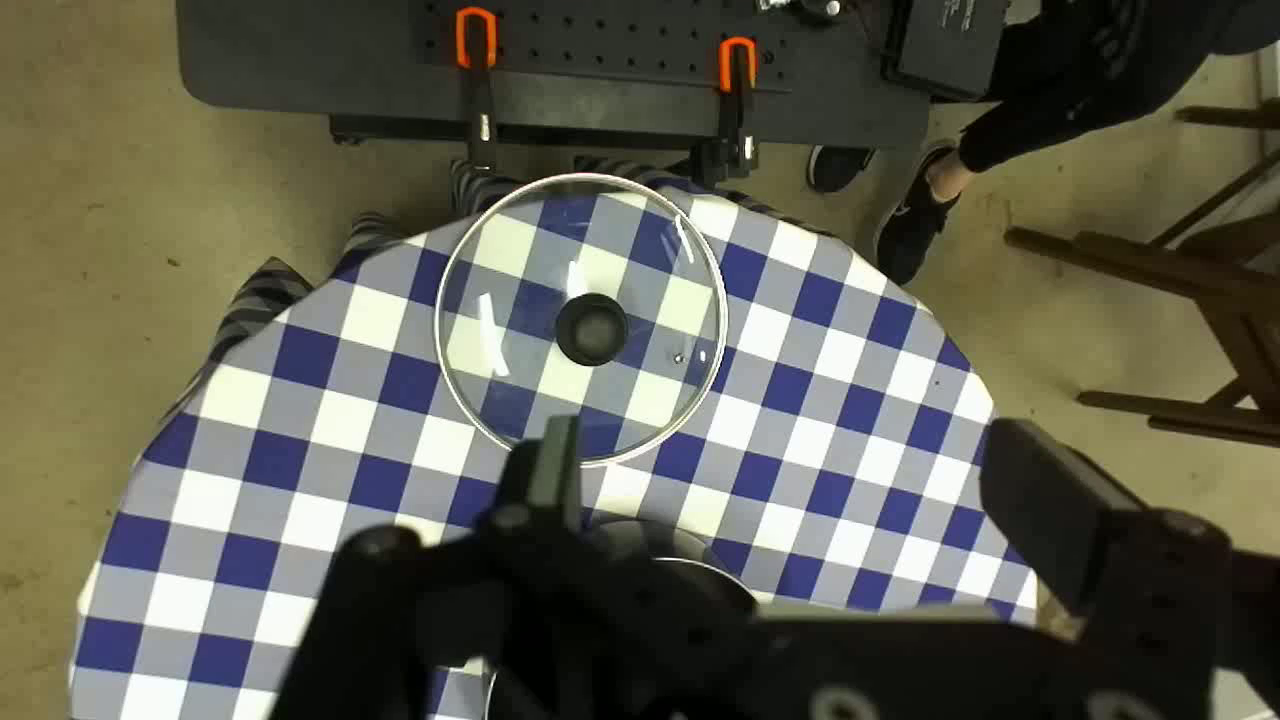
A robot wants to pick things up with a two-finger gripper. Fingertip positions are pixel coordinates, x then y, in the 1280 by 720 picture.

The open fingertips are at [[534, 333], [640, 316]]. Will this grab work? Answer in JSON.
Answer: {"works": true}

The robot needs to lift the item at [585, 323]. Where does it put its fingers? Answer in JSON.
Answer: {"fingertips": [[558, 365], [617, 288]]}

